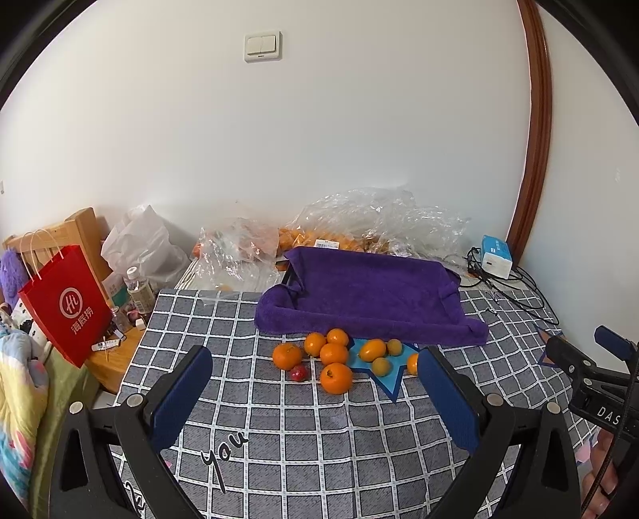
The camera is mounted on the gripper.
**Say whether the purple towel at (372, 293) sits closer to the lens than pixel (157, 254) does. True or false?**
True

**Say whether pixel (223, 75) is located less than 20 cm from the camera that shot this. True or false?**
False

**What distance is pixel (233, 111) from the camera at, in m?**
~0.480 m

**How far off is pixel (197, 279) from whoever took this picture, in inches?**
~17.2 in

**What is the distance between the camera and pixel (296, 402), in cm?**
~28.3 cm

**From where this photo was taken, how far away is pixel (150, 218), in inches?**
~19.4 in

